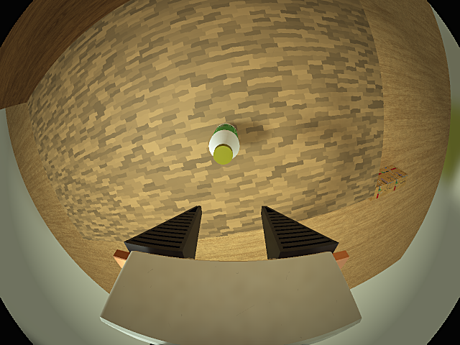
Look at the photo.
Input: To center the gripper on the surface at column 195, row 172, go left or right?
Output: That's left.
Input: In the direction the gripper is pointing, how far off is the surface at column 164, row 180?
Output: I'd say 312 millimeters.
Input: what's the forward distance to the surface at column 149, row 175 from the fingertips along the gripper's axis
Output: About 311 millimeters.
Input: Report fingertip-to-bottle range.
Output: Approximately 175 millimeters.
